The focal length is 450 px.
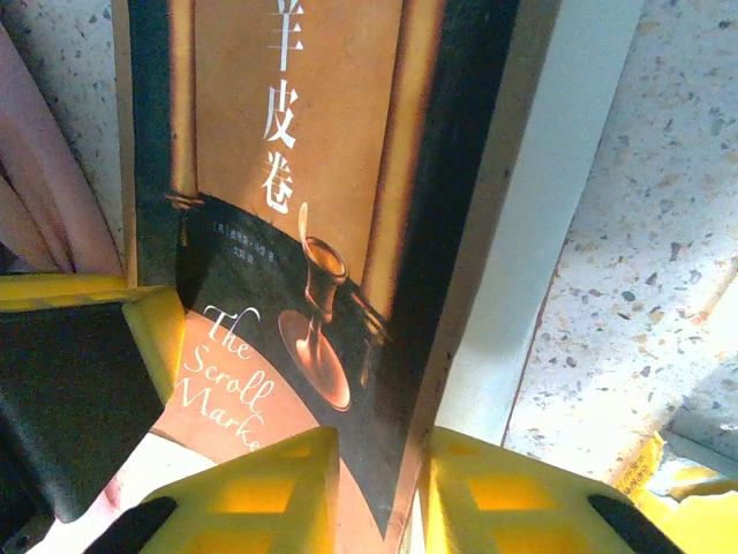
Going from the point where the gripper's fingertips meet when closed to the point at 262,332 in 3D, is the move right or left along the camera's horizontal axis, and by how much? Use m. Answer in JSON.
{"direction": "left", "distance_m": 0.036}

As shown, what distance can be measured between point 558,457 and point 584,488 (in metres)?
0.084

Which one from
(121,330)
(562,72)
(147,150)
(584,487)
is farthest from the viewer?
(147,150)

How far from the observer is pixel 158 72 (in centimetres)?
13.7

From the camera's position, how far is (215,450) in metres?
0.175

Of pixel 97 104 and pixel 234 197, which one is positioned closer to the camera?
pixel 234 197

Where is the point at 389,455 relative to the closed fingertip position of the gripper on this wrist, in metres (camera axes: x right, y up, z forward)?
(0.003, -0.011, 0.025)

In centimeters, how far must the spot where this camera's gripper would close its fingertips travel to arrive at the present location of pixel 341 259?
4.7

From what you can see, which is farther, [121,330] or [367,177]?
[121,330]

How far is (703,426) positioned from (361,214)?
109mm

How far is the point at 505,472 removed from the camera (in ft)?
0.232

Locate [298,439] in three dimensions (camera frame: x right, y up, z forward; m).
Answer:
(-0.013, -0.029, 0.083)

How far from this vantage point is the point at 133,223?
0.530ft

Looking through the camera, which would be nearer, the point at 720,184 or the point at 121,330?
the point at 720,184

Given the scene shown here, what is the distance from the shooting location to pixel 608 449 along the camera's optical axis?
0.133 meters

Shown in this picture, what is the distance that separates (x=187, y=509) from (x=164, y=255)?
0.114 m

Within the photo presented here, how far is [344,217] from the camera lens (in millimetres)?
112

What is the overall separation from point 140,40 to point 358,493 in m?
0.152

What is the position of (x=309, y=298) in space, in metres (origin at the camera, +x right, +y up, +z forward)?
(-0.017, -0.005, 0.127)

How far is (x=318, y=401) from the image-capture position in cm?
13.6

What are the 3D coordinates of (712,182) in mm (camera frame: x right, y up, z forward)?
(80, 23, 105)

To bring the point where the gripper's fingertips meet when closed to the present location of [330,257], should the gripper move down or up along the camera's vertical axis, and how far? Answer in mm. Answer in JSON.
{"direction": "up", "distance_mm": 41}

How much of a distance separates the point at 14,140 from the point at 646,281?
0.694 feet

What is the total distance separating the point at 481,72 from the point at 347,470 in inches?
4.32

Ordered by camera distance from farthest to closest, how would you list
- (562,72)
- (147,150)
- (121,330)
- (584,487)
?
(147,150) > (121,330) > (562,72) > (584,487)

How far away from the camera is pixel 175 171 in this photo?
14.4 centimetres

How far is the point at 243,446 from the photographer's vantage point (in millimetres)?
164
